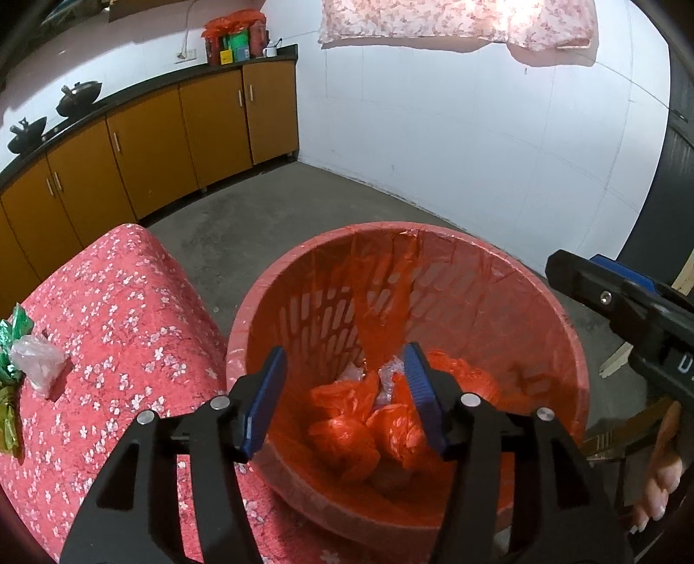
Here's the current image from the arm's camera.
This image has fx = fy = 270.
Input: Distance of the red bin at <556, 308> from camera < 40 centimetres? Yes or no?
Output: yes
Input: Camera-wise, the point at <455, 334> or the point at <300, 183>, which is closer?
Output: The nearer one is the point at <455, 334>.
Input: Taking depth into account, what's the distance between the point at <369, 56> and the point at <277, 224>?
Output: It's about 94.8 centimetres.
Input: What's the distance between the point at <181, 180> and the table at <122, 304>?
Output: About 138.8 centimetres.
